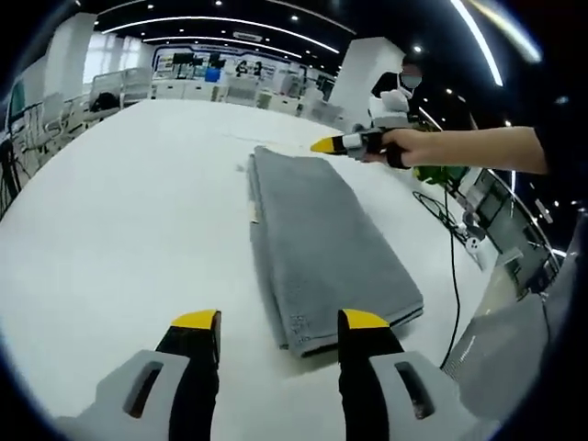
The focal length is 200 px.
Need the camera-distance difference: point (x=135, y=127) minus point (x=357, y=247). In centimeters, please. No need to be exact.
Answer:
14 cm more distance.
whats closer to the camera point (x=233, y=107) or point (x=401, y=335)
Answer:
That's point (x=401, y=335).
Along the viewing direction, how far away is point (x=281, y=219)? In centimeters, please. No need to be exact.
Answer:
Roughly 23 cm.
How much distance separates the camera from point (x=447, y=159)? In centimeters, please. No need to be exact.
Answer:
21 cm, roughly.
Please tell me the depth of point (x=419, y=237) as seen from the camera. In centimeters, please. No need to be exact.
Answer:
Close to 37 cm.
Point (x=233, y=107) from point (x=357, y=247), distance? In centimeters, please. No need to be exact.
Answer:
Just about 88 cm.
